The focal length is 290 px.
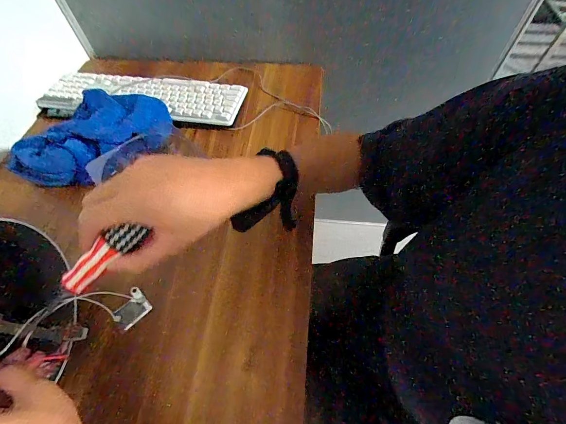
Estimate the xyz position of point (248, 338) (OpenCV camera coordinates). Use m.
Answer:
(-0.046, 0.169, 0.391)

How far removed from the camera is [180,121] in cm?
58.2

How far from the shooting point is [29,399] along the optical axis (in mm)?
242

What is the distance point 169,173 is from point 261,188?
3.50 inches

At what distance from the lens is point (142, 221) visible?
0.819 ft

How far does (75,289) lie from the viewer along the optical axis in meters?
0.269

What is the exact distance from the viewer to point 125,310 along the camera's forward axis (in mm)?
387

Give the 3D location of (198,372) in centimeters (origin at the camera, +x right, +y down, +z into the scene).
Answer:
(-10.4, 19.7, 36.0)

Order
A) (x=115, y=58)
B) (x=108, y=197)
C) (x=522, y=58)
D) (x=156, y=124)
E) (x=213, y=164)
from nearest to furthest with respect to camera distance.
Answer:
(x=108, y=197), (x=213, y=164), (x=156, y=124), (x=522, y=58), (x=115, y=58)

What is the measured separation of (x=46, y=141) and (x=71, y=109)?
0.162 meters

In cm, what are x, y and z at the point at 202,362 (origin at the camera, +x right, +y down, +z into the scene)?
(-10.2, 18.9, 36.9)

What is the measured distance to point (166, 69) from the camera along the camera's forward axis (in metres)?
0.758

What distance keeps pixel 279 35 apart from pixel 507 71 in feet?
1.742

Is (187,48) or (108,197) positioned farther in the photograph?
(187,48)

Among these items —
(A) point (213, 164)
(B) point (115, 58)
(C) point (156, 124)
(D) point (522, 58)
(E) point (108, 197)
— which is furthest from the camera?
(B) point (115, 58)

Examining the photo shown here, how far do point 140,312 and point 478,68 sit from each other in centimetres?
83.3

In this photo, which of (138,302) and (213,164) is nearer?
(213,164)

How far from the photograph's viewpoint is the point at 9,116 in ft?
2.820

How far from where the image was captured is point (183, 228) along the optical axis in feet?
0.853

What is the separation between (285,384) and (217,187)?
0.263 m

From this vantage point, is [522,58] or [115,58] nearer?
[522,58]

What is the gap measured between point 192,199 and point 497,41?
28.49 inches

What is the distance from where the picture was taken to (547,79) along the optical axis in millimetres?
248
